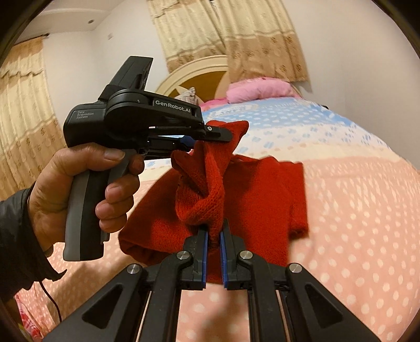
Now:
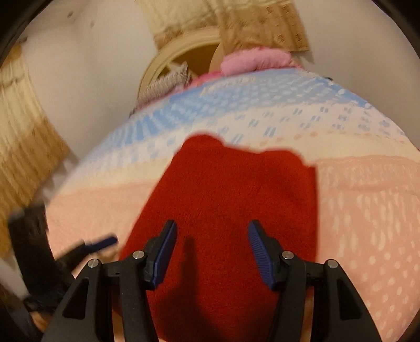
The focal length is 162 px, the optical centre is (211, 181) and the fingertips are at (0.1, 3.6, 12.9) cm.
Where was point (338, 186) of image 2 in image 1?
[320, 175]
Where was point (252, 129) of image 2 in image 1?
[255, 143]
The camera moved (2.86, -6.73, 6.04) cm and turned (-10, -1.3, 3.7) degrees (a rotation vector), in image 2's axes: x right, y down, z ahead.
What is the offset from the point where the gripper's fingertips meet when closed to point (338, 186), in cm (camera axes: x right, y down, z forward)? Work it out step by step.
Same point in image 1: (320, 175)
Lens distortion: too large to triangulate
Depth by eye ~ 15.9 cm
Right of the camera ~ 16.2 cm
Down from the camera ~ 0.6 cm
Offset = (right, down, depth) - fingertips = (16.2, 0.6, 15.9) - (0.1, 3.6, 12.9) = (16.1, -3.0, 3.0) cm
Between the fingers? no
